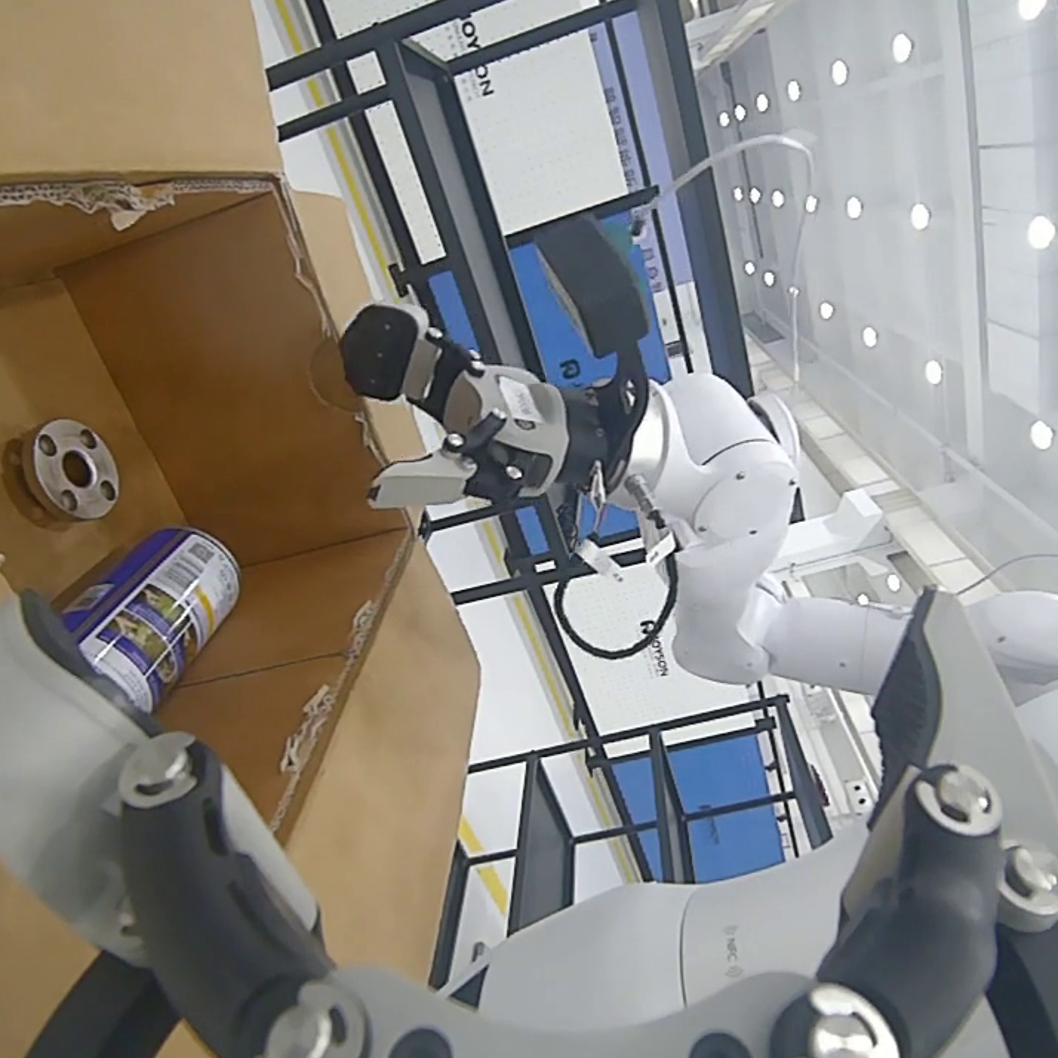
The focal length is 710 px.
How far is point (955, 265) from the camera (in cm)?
519.2
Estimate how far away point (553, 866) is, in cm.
175.0
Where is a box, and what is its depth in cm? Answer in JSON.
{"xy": [27, 208], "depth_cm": 22.1}
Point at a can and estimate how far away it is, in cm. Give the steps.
Pixel: (145, 615)
Edges: (112, 563), (200, 646)
Size in the image = sqrt((200 - 112)^2 + (646 - 563)^2) = 121 px
Actual size ≈ 6.3 cm
Distance from the camera = focal length * actual size / size in the image = 710 * 6.3 / 121 = 37.0 cm
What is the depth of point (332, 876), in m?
0.283
